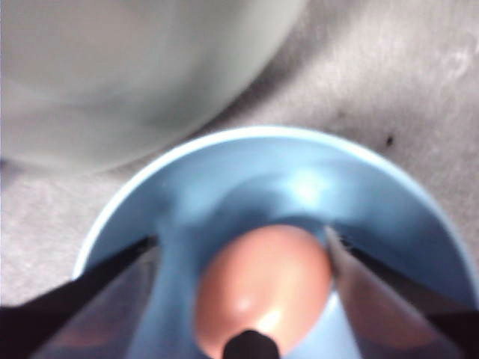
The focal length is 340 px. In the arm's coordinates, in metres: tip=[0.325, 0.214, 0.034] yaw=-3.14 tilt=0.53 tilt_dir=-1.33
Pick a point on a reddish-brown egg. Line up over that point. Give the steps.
Reddish-brown egg: pixel (262, 288)
Going straight down, the gripper lands at: (245, 243)
Error right in the image: about 0.008 m
Error up in the image: about -0.014 m
Image right, in the arm's axes = (cos(yaw), sin(yaw)) = (cos(-3.14), sin(-3.14)) = (-1.000, -0.002)
Image up, in the arm's axes = (-sin(yaw), cos(yaw)) = (0.002, -1.000)
Move = error right * image right + error up * image up = 0.008 * (-1.000, -0.002) + (-0.014) * (0.002, -1.000) = (-0.008, 0.014) m
New position = tip + move = (0.325, 0.214) + (-0.008, 0.014) = (0.317, 0.228) m
Distance to move = sqrt((-0.008)^2 + 0.014^2) = 0.016 m
Already lined up (within 0.02 m)? 0.016 < 0.02, so yes
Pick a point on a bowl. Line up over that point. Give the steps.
Bowl: pixel (248, 149)
Going straight down, the gripper lands at: (245, 243)
Error right in the image: about 0.004 m
Error up in the image: about 0.031 m
Image right, in the arm's axes = (cos(yaw), sin(yaw)) = (cos(-3.14), sin(-3.14)) = (-1.000, -0.002)
Image up, in the arm's axes = (-sin(yaw), cos(yaw)) = (0.002, -1.000)
Move = error right * image right + error up * image up = 0.004 * (-1.000, -0.002) + 0.031 * (0.002, -1.000) = (-0.004, -0.031) m
New position = tip + move = (0.325, 0.214) + (-0.004, -0.031) = (0.321, 0.183) m
Distance to move = sqrt((-0.004)^2 + (-0.031)^2) = 0.031 m
Already lined up (within 0.02 m)? 0.031 >= 0.02, so no
